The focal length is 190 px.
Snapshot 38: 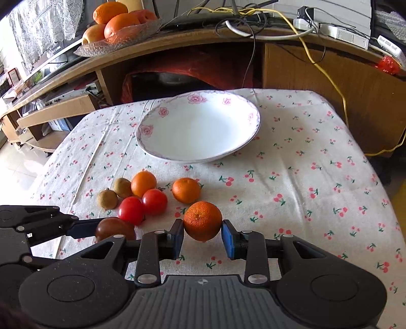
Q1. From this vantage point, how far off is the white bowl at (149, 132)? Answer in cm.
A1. 27.9

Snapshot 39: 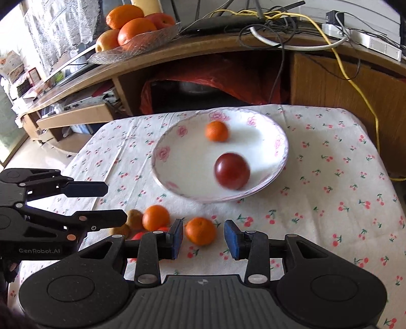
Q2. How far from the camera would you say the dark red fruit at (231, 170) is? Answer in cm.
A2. 20.5

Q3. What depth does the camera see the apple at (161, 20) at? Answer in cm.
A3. 30.2

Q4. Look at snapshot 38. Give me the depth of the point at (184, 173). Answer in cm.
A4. 24.2

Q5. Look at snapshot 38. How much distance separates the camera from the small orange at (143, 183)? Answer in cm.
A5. 21.1

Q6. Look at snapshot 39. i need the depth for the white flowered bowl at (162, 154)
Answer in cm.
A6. 26.3

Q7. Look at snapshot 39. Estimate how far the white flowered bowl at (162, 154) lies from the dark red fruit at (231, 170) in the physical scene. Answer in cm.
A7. 10.9

